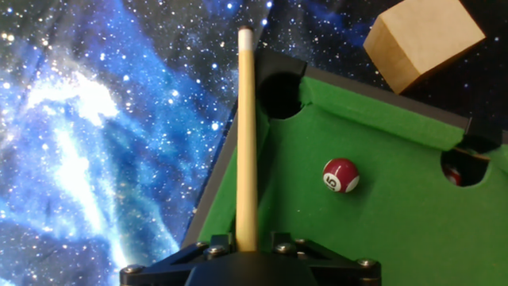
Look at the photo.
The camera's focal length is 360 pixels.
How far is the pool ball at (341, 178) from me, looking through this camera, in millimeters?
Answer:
I'd say 245 mm.
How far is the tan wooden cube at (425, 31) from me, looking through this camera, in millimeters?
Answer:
I'd say 274 mm.
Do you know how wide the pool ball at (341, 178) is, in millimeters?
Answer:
24 mm or so.
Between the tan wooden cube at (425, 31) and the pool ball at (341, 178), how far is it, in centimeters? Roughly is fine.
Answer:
About 13 cm.
